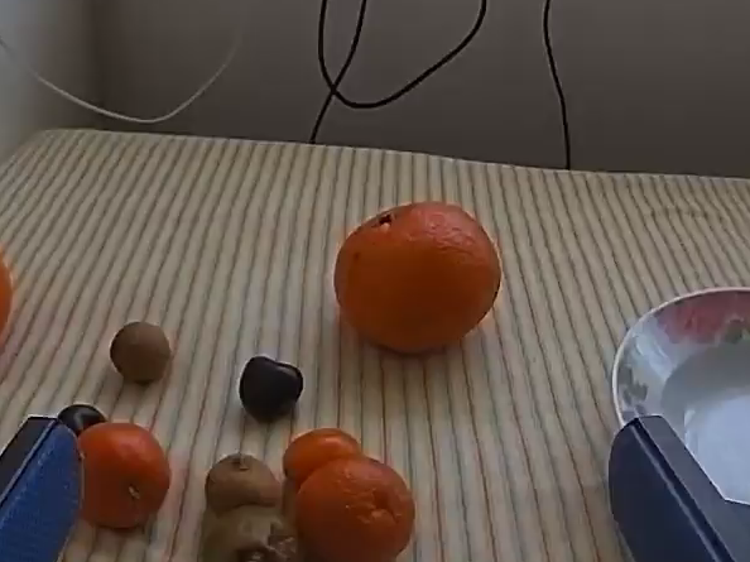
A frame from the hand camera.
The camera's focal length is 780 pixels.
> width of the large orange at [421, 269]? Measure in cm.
7.0 cm.
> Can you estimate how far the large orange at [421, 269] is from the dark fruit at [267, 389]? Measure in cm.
8.0 cm.
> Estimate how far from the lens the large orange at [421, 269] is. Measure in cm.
31.8 cm.
